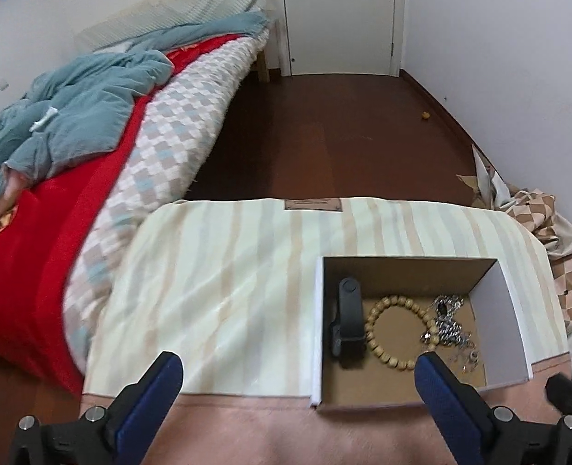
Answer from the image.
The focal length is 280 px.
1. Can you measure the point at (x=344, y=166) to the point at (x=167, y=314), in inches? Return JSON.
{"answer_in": 39.7}
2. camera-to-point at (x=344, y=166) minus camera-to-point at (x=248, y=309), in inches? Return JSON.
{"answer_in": 34.4}
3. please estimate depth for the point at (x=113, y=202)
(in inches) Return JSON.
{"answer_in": 15.1}
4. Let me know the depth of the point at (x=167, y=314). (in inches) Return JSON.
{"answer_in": 10.9}
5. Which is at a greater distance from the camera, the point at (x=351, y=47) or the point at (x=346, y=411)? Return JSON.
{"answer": "point at (x=351, y=47)"}
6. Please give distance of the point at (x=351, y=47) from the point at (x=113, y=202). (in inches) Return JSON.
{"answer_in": 81.8}
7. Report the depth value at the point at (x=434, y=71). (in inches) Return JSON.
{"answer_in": 54.0}
